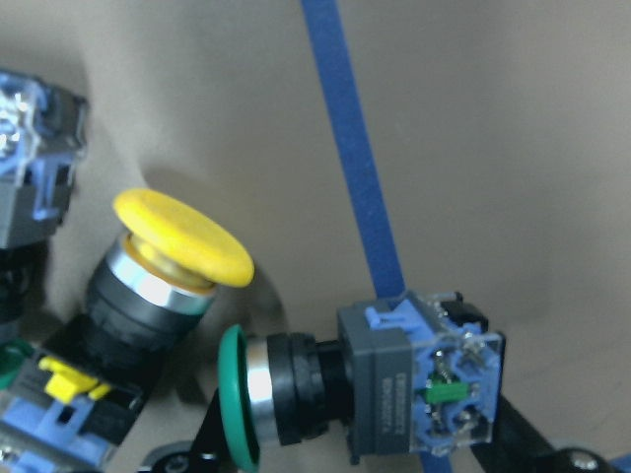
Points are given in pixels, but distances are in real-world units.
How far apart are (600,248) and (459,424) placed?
8.3cm

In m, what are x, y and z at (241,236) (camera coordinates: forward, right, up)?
(0.142, -0.024, 0.000)

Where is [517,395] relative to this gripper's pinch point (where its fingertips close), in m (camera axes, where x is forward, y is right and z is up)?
(0.003, 0.058, 0.001)

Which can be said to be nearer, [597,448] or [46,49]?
[46,49]

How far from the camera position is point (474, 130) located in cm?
14.4

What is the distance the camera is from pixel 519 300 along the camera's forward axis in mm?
156

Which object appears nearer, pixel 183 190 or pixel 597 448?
pixel 183 190

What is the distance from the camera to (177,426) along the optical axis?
0.151 metres

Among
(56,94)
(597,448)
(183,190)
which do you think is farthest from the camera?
(597,448)

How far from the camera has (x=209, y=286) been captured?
12.2cm

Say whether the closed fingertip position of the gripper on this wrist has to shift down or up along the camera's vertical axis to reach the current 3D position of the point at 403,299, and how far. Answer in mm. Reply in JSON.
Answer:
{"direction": "up", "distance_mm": 39}

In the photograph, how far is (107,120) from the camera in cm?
13.2

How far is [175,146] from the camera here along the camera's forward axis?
0.135 m

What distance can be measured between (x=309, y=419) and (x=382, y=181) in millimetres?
73

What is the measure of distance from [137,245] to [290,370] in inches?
1.98

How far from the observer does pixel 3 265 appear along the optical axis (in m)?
0.117

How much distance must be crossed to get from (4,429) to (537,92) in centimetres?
17.7

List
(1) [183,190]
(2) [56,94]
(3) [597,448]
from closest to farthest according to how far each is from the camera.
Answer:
1. (2) [56,94]
2. (1) [183,190]
3. (3) [597,448]

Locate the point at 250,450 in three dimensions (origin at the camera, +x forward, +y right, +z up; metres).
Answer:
(0.119, -0.017, -0.055)

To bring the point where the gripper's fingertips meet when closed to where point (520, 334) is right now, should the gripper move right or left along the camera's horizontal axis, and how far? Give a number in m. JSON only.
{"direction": "right", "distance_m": 0.058}

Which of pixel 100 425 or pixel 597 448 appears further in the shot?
pixel 597 448

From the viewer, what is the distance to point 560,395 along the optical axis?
16.5 centimetres

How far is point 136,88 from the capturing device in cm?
13.1

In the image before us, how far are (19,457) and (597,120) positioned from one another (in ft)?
0.638

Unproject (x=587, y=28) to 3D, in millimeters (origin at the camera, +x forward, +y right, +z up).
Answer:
(142, 84, 66)

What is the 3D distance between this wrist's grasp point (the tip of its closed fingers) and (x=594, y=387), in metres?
0.088

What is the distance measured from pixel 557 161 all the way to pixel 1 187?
0.518 ft
